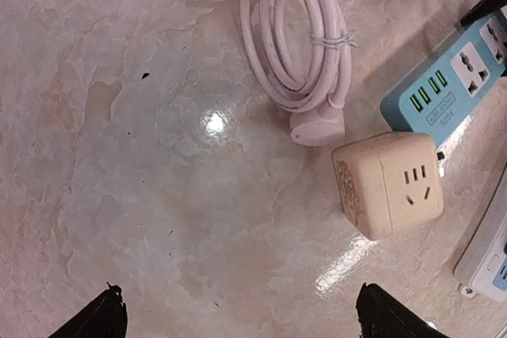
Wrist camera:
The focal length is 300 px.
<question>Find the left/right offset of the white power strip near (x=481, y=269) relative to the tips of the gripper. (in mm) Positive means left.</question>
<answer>-218</answer>
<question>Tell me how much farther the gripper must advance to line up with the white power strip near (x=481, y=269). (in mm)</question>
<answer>64</answer>
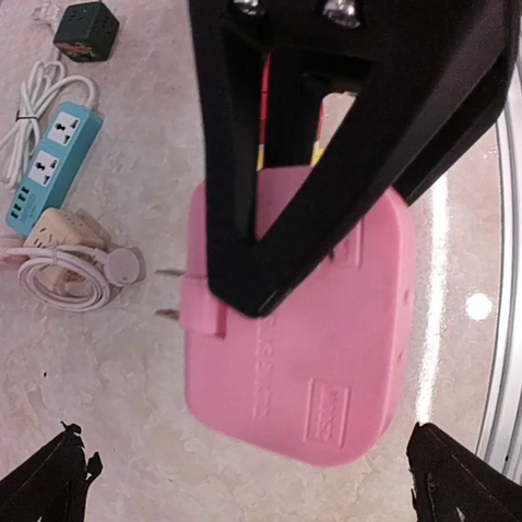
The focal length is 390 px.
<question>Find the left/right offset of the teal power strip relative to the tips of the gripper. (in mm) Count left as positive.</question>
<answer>203</answer>
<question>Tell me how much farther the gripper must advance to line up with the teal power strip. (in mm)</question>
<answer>327</answer>
